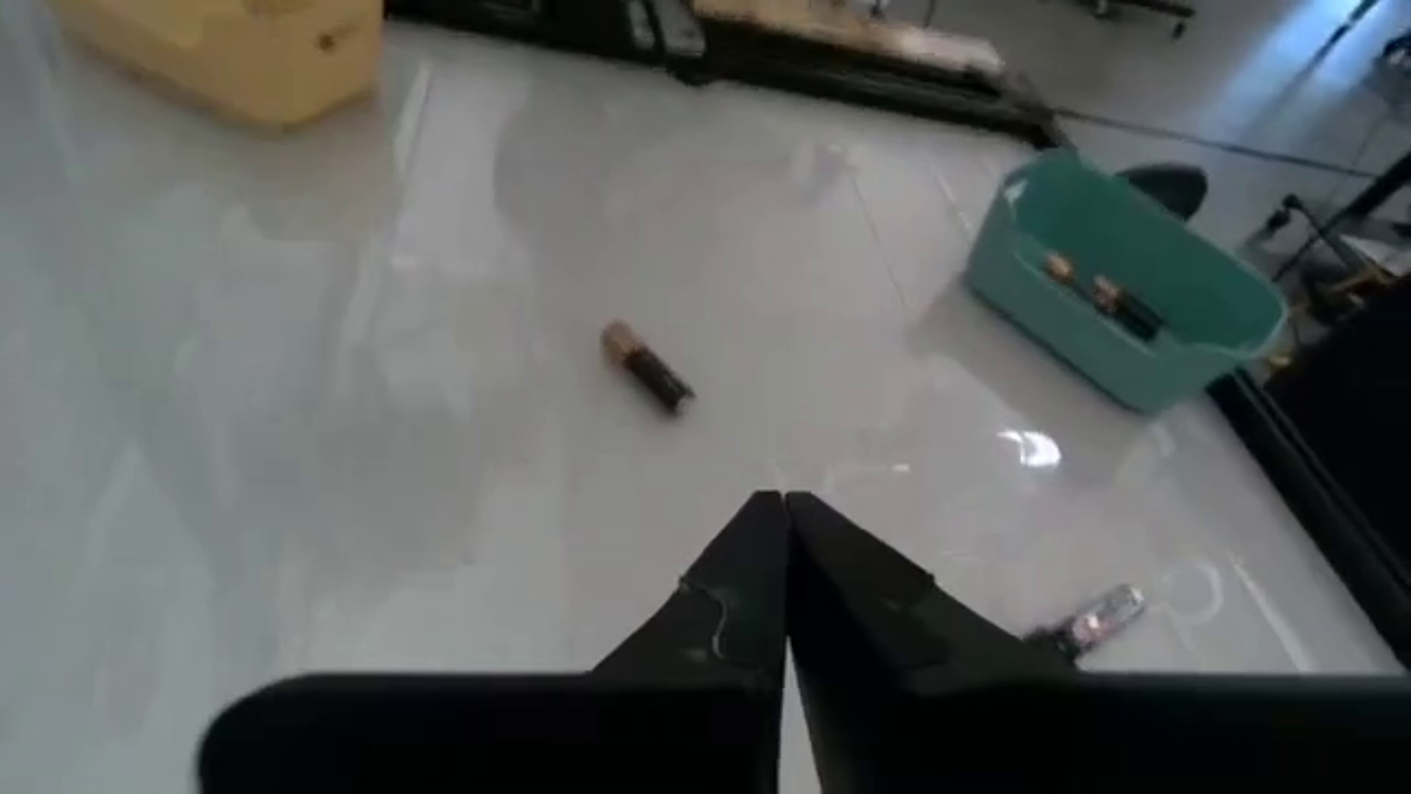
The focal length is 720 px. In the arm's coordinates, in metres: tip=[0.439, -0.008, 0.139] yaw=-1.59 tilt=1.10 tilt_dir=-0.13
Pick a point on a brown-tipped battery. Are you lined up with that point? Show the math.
Brown-tipped battery: pixel (625, 345)
Where the gripper would land, going straight down: (639, 777)
Offset right in the picture ≈ -0.021 m
Offset up in the picture ≈ 0.166 m
Picture right, in the arm's axes = (cos(yaw), sin(yaw)) = (cos(-1.59), sin(-1.59)) = (-0.019, -1.000)
Picture up, in the arm's axes = (-sin(yaw), cos(yaw)) = (1.000, -0.019)
Move = offset right × picture right + offset up × picture up = -0.021 × (-0.019, -1.000) + 0.166 × (1.000, -0.019) = (0.166, 0.018) m
Target = tip + move = (0.439, -0.008) + (0.166, 0.018) = (0.605, 0.010) m
Distance to move = √(0.166² + 0.018²) = 0.167 m
Lined up (within 0.02 m)? 0.167 ≥ 0.02, so no
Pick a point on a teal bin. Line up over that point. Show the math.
Teal bin: pixel (1070, 212)
Where the gripper would land, going straight down: (639, 777)
Offset right in the picture ≈ 0.240 m
Offset up in the picture ≈ 0.327 m
Picture right, in the arm's axes = (cos(yaw), sin(yaw)) = (cos(-1.59), sin(-1.59)) = (-0.019, -1.000)
Picture up, in the arm's axes = (-sin(yaw), cos(yaw)) = (1.000, -0.019)
Move = offset right × picture right + offset up × picture up = 0.240 × (-0.019, -1.000) + 0.327 × (1.000, -0.019) = (0.322, -0.246) m
Target = tip + move = (0.439, -0.008) + (0.322, -0.246) = (0.761, -0.254) m
Distance to move = √(0.322² + (-0.246)²) = 0.405 m
Lined up to begin with (within 0.02 m)? 0.405 ≥ 0.02, so no
